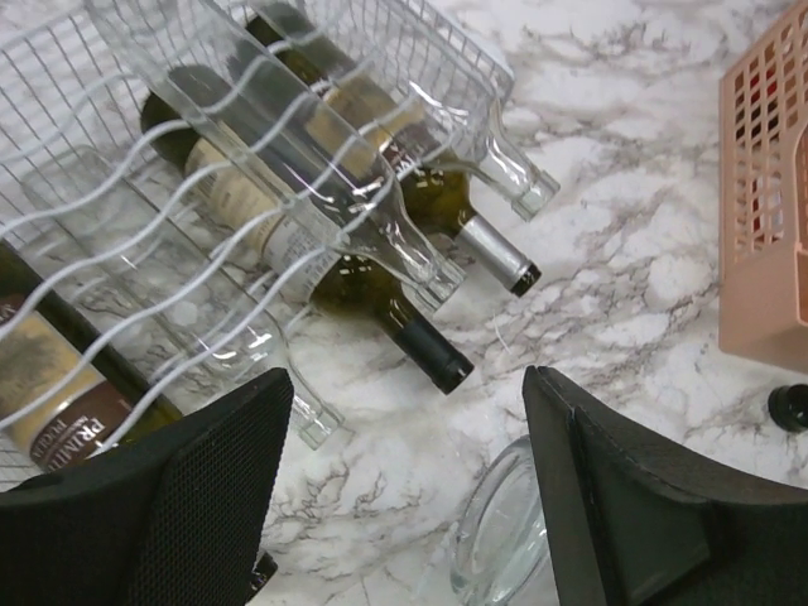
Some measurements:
Lateral offset, tool tip to the wine bottle located at (29, 360) (m)?
From here, 0.216 m left.
Forward distance along the tool axis, fingertips to the wine bottle located at (29, 360) (m)?
That'd be 0.092 m.
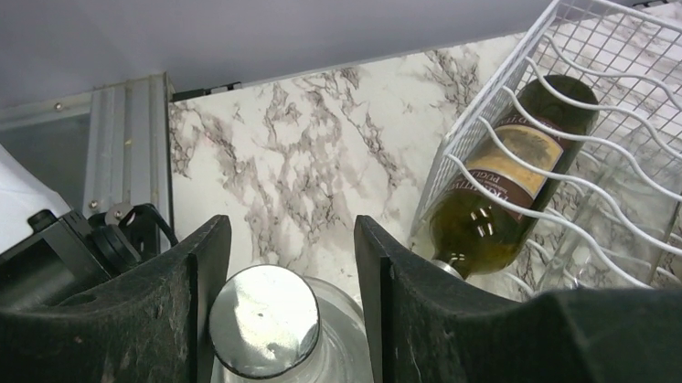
Lateral offset, tool tip to the bottle located at (474, 230) (m)?
From here, 0.132 m right.
Forward distance along the tool axis, fingertips to the bottle located at (474, 230) (m)?
That'd be 0.079 m.
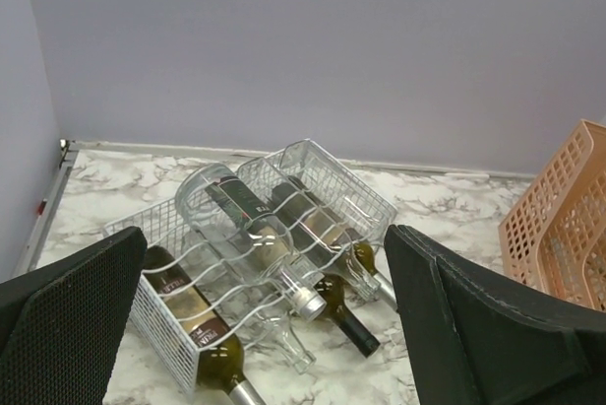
Lateral offset, tool tip to the bottle located at (211, 189) (m)?
From here, 0.086 m left.
Forward distance along the tool axis, fingertips to the bottle located at (211, 189) (m)?
That'd be 0.258 m.
